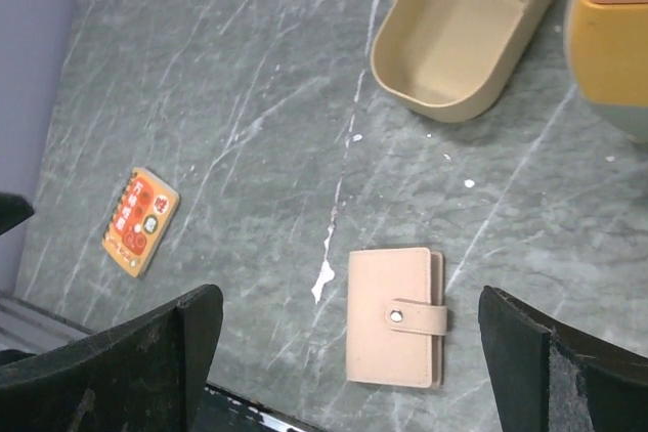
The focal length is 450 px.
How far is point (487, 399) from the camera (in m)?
0.322
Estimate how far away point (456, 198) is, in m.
0.351
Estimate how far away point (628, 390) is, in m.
0.065
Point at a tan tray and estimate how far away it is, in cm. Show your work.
Position in the image: (449, 43)
Edge pixels: (371, 61), (517, 61)
Size in the image = 517 - 371 = 146 px
True size ≈ 11.1 cm
Distance from the camera = focal length · true size / size in the image = 450 · 11.1 / 146 = 34.2 cm
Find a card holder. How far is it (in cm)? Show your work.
Position in the image: (395, 309)
Edge pixels: (395, 384), (398, 249)
Size in the image = √((398 - 395)² + (384 - 249)²) = 135 px
True size ≈ 10.4 cm
Distance from the camera = focal length · true size / size in the image = 450 · 10.4 / 135 = 34.7 cm
